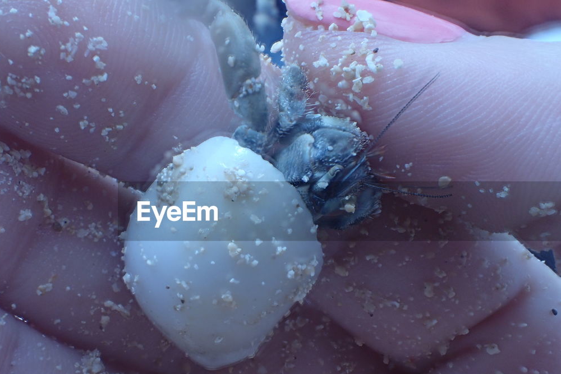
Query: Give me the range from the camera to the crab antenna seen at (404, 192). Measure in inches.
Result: 2.1 in
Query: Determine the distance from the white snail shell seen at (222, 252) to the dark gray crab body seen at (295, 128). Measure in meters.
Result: 0.012 m
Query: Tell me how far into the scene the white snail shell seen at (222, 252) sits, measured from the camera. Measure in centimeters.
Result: 5.0 cm
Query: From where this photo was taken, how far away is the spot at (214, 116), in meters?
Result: 0.056 m
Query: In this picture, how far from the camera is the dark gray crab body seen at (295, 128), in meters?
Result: 0.054 m
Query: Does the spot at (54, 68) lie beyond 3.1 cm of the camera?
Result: yes
